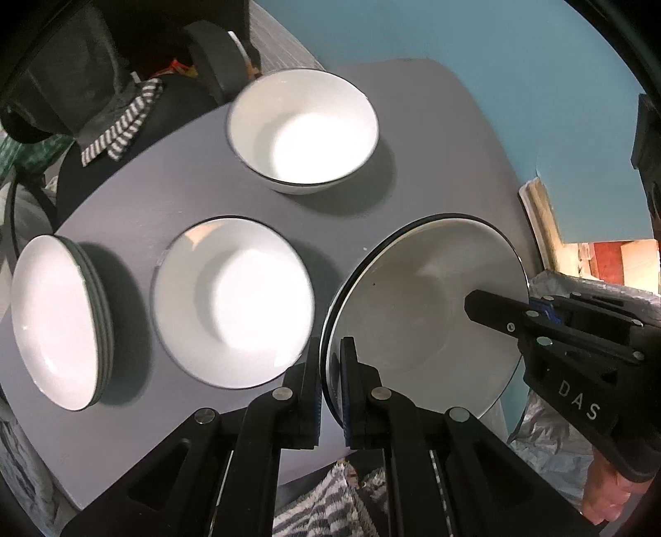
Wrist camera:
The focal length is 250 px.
Could you estimate how far pixel 180,116 is from the camera, in m?

That's 0.366 m.

How far off is the single white deep plate at pixel 233,301 from the grey table at pixel 434,123, in m?

~0.287 m

What's the z-distance of the white bowl at pixel 303,128 from the camera, in m?

About 0.202 m.

Of the two, the grey table at pixel 434,123 and the single white deep plate at pixel 233,301, which one is farther back?

The grey table, by depth.

